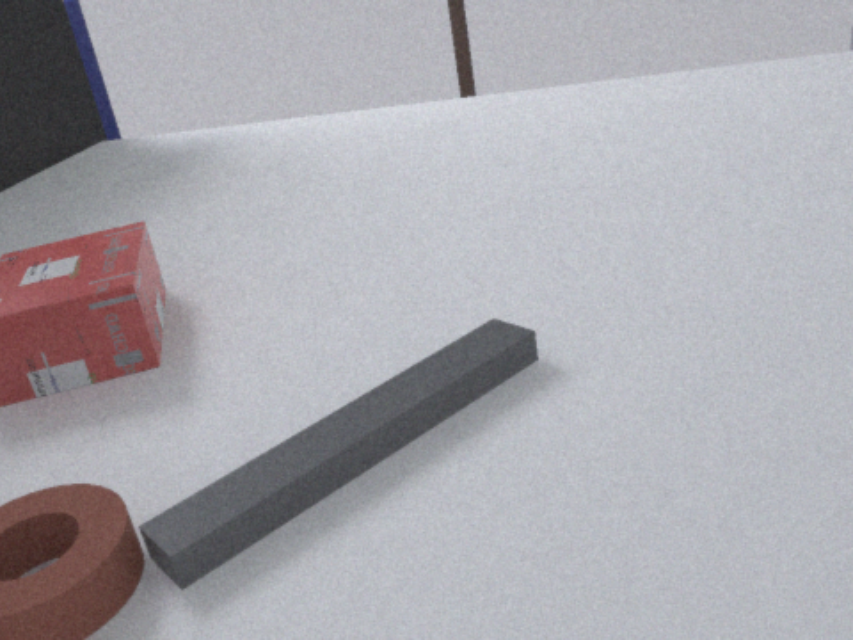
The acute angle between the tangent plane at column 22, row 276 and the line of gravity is 90 deg.
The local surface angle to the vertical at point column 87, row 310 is 0 deg.
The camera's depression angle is 26 deg.
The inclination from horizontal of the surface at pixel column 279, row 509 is 90 deg.
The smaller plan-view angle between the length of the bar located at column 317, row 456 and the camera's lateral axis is 43 deg.
